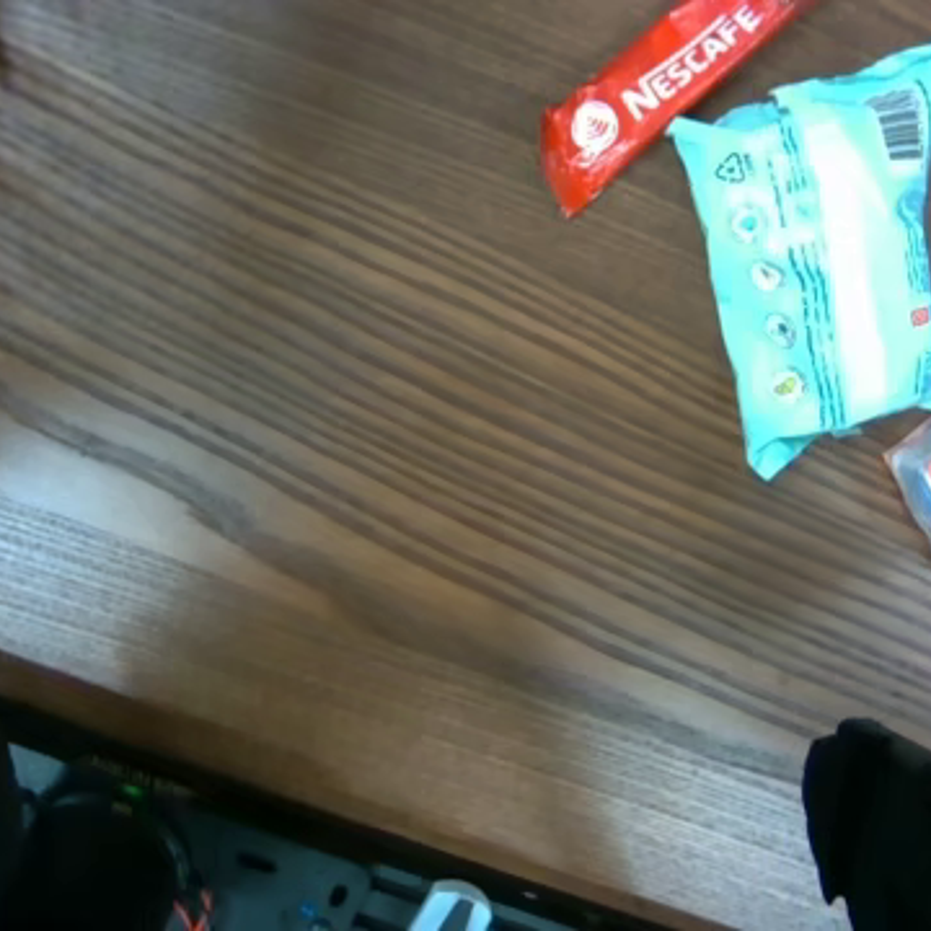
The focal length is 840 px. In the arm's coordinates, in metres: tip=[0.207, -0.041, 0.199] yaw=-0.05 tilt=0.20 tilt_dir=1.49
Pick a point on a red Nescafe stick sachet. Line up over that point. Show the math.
Red Nescafe stick sachet: pixel (665, 73)
Where the gripper would land: (419, 409)
Offset right in the image ≈ 0.077 m
Offset up in the image ≈ 0.111 m
Image right, in the arm's axes = (cos(yaw), sin(yaw)) = (cos(-0.05), sin(-0.05)) = (0.999, -0.050)
Image up, in the arm's axes = (-sin(yaw), cos(yaw)) = (0.050, 0.999)
Move = offset right × image right + offset up × image up = 0.077 × (0.999, -0.050) + 0.111 × (0.050, 0.999) = (0.082, 0.107) m
Target = tip + move = (0.207, -0.041) + (0.082, 0.107) = (0.289, 0.066) m
Length of the move = √(0.082² + 0.107²) = 0.135 m
Lined up already (within 0.02 m)? 0.135 ≥ 0.02, so no
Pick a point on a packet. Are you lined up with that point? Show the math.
Packet: pixel (810, 164)
Where the gripper would land: (419, 409)
Offset right in the image ≈ 0.115 m
Offset up in the image ≈ 0.082 m
Image right, in the arm's axes = (cos(yaw), sin(yaw)) = (cos(-0.05), sin(-0.05)) = (0.999, -0.050)
Image up, in the arm's axes = (-sin(yaw), cos(yaw)) = (0.050, 0.999)
Move = offset right × image right + offset up × image up = 0.115 × (0.999, -0.050) + 0.082 × (0.050, 0.999) = (0.119, 0.076) m
Target = tip + move = (0.207, -0.041) + (0.119, 0.076) = (0.326, 0.035) m
Length of the move = √(0.119² + 0.076²) = 0.141 m
Lined up (within 0.02 m)? 0.141 ≥ 0.02, so no
